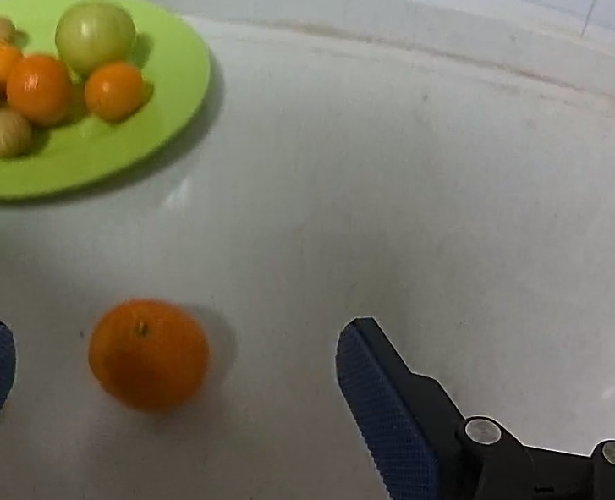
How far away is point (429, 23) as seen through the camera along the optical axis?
0.375 metres

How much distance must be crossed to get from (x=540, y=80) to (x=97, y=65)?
0.361 metres

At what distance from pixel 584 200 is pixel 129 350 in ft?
0.978

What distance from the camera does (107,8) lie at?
0.261 meters

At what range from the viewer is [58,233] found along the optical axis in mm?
221

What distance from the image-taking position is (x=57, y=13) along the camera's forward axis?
0.317 meters

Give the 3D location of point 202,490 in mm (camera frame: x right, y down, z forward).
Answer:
(-32, 86, 169)

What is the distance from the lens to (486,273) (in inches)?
10.24

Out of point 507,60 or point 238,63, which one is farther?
point 507,60

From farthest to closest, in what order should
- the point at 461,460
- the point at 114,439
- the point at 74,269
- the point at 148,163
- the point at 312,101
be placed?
the point at 312,101
the point at 148,163
the point at 74,269
the point at 114,439
the point at 461,460

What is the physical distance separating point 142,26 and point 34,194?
16.6 centimetres

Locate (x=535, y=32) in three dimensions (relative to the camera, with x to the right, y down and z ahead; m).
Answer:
(0.200, -0.167, 0.380)

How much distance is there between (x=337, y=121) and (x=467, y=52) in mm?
163

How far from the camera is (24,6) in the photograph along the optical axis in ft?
1.018

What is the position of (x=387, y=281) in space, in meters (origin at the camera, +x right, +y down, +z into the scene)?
(0.038, 0.015, 0.244)

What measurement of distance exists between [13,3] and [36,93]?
149mm

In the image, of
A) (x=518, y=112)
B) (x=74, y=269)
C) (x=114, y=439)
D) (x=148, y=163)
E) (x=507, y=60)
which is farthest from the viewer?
(x=507, y=60)

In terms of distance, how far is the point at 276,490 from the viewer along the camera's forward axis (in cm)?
17.5

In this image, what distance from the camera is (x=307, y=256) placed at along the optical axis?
0.243m

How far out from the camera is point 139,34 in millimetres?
311

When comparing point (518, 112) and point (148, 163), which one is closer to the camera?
point (148, 163)

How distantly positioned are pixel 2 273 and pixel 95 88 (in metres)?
0.112

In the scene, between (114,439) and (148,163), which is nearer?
(114,439)
